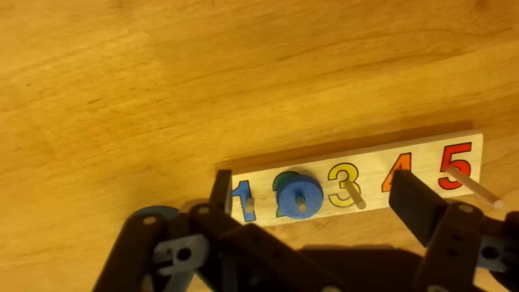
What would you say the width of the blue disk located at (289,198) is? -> About 39 millimeters across.
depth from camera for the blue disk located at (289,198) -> It's roughly 239 millimeters from the lens.
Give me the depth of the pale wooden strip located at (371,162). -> Roughly 239 millimeters.
